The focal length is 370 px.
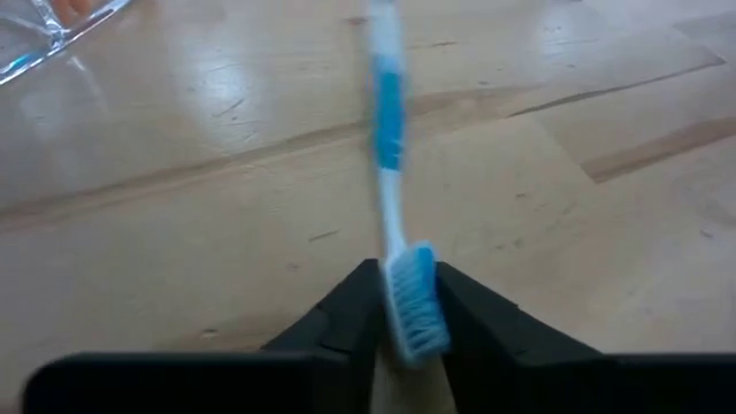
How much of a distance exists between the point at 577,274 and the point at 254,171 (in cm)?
11.1

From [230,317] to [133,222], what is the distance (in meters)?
0.042

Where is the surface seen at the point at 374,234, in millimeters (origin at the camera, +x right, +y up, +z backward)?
(1, -7, -117)

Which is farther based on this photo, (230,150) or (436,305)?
(230,150)

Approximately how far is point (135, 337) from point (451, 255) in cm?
8.9

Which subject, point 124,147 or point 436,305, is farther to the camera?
point 124,147

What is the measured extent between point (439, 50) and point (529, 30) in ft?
0.201

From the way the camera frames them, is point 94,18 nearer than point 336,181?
No

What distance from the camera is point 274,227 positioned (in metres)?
0.113

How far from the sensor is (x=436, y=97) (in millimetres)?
157

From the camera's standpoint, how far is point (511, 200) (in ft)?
0.435

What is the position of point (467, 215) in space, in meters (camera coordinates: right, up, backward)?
(0.033, -0.002, -0.126)

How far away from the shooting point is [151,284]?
98mm

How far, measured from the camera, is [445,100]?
0.157 metres

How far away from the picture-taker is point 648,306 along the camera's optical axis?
0.385 ft

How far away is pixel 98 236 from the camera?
4.07 inches

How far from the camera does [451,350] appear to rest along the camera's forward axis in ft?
0.284

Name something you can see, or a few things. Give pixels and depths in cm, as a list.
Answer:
- handle [385,105]: 14.7 cm
